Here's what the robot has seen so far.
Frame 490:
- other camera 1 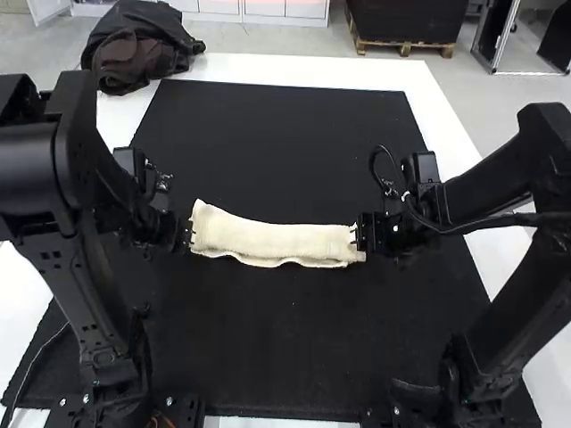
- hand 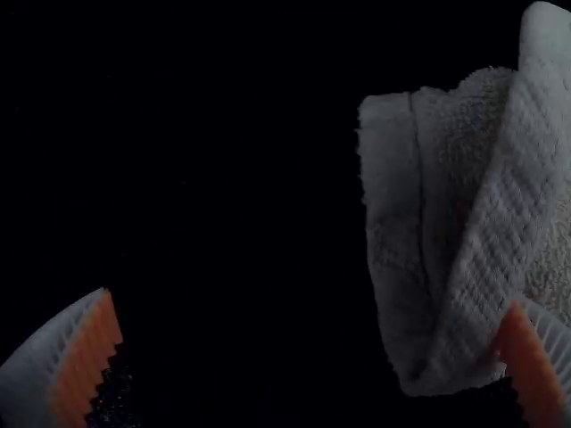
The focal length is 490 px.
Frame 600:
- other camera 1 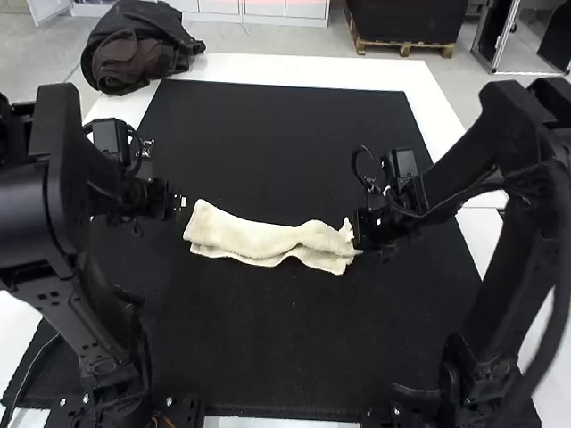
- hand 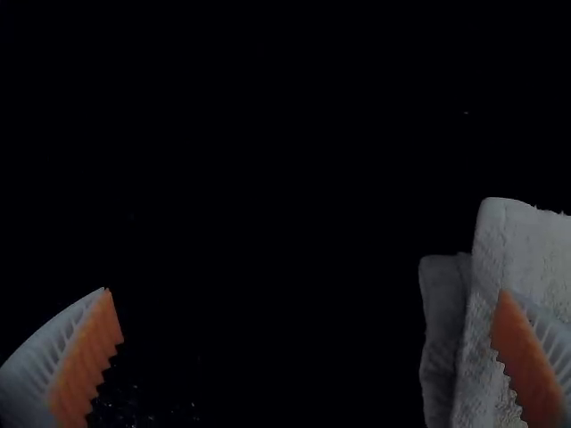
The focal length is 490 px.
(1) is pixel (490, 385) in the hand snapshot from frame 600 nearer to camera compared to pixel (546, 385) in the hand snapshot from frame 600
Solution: no
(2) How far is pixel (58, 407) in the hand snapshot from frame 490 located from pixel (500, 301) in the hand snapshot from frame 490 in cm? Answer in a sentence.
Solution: My estimate is 11.4 cm.
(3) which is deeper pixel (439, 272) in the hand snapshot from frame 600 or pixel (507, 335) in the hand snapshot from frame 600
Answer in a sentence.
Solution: Pixel (439, 272) in the hand snapshot from frame 600 is further.
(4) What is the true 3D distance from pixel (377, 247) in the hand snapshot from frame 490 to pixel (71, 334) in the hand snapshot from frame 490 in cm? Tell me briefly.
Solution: Roughly 8.4 cm in a straight line.
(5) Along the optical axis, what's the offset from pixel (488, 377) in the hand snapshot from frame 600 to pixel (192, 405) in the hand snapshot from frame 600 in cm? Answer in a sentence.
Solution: It's 4.1 cm deeper.
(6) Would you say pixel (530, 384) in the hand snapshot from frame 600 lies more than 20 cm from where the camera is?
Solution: no
